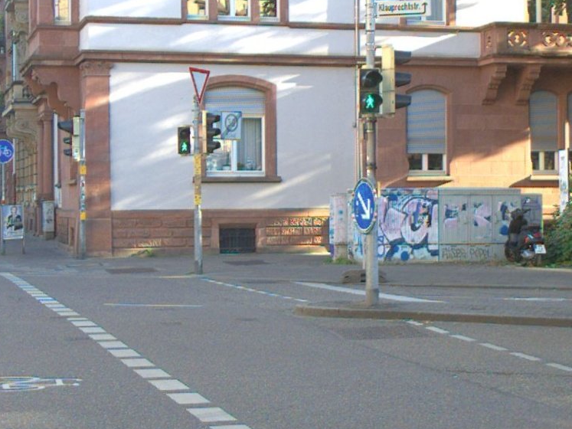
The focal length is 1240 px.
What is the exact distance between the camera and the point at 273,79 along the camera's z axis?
31.7 metres

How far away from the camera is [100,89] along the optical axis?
30.4 m

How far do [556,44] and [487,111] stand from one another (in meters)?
2.47

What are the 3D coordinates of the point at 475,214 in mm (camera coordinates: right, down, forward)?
(4318, -11, 28437)

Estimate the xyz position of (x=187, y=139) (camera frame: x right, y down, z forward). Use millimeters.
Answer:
(-2487, -1797, 31025)

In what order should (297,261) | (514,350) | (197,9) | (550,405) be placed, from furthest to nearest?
(197,9) > (297,261) > (514,350) > (550,405)

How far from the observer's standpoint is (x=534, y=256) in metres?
26.7

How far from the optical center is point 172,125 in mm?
30980

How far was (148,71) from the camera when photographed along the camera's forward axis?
30807mm

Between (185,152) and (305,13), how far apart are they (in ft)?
24.9

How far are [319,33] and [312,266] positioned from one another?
738 cm

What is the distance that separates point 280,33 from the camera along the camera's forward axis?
104 ft

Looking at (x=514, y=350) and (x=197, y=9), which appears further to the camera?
(x=197, y=9)

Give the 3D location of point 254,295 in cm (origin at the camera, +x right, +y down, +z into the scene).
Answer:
(-50, 122, 1968)

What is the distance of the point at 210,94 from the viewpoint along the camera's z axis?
103 feet

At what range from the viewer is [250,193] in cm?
3159

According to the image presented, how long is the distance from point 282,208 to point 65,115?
697cm

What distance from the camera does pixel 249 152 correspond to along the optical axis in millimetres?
32225

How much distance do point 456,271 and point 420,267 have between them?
1205 millimetres

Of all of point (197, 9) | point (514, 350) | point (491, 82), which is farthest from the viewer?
point (197, 9)

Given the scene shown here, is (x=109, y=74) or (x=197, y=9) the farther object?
(x=197, y=9)

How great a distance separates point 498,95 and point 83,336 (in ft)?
72.4
